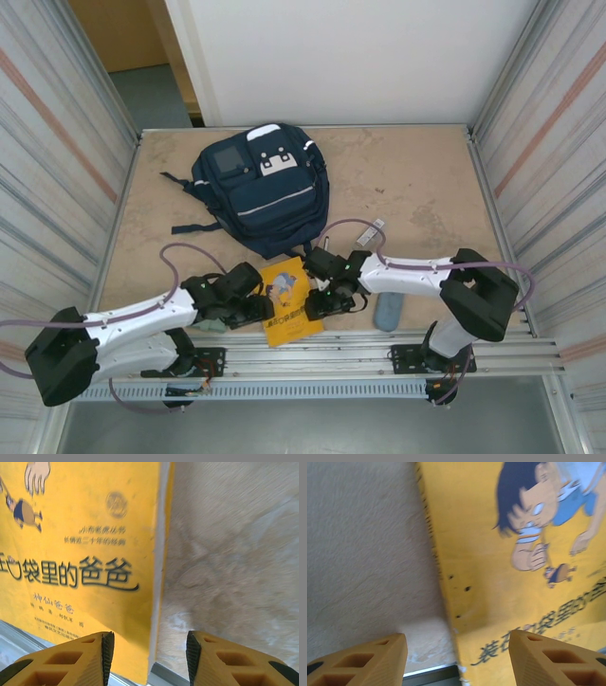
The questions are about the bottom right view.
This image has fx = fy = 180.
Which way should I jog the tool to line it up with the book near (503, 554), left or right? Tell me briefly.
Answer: For the book near (503, 554), it's right.
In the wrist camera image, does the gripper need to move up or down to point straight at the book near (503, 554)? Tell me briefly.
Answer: Direction: up.
